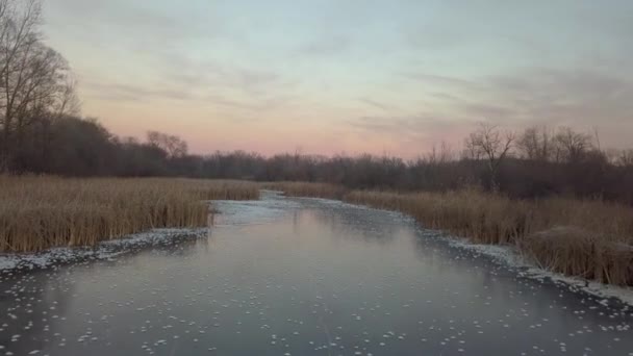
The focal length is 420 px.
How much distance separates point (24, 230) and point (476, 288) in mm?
8731

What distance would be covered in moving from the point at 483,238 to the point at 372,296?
6.81m

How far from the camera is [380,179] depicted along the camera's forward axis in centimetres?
3269

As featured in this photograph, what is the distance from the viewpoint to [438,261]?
912cm

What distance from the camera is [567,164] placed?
20.8 meters

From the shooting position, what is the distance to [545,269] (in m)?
8.46

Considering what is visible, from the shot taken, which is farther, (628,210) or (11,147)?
(11,147)

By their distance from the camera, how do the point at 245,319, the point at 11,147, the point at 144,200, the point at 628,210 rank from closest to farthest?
the point at 245,319 → the point at 628,210 → the point at 144,200 → the point at 11,147

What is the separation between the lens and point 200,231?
12.6 m

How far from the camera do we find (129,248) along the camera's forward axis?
951cm

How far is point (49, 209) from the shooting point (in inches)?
364

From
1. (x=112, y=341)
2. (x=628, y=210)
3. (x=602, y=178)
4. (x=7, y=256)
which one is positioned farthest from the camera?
(x=602, y=178)

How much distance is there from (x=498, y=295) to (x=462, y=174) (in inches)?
755

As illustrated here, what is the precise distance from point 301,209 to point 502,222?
11.1 meters

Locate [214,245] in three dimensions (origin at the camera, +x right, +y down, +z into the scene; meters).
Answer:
(-2.49, 1.65, 10.34)

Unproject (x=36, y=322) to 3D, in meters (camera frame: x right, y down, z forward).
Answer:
(-3.14, 1.62, 4.74)

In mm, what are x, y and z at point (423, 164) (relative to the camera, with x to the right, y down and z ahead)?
(8254, -1007, 32625)

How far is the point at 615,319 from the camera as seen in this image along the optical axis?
5531 mm

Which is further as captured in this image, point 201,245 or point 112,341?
point 201,245

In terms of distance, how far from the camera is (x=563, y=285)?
7.26 m

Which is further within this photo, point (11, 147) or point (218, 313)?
point (11, 147)

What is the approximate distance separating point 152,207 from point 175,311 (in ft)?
27.0

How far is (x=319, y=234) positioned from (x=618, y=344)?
856 centimetres
